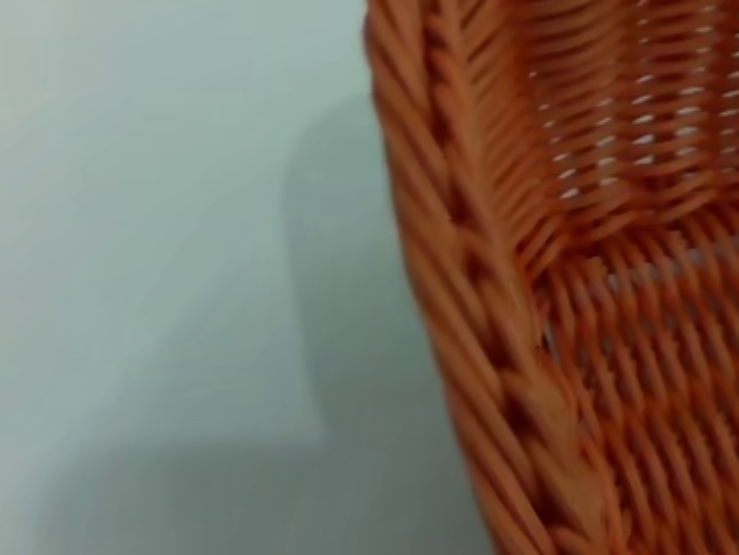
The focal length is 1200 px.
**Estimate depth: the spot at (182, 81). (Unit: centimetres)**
38.5 cm

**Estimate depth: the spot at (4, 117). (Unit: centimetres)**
39.0 cm

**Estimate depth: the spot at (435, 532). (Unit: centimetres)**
32.0 cm

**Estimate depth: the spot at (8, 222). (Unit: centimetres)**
37.3 cm

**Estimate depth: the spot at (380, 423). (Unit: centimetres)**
33.5 cm

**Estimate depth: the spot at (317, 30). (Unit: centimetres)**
38.7 cm

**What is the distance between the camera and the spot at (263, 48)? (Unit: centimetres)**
38.6 cm

